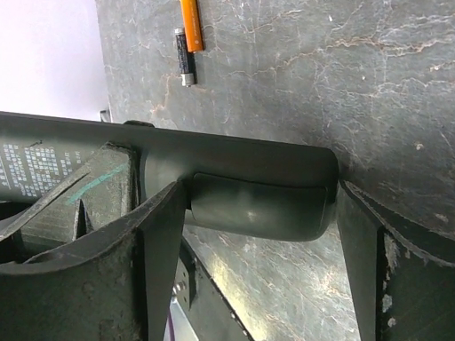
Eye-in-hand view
Please say if the orange battery at pixel (188,3) is on the left or right of the tool.

left

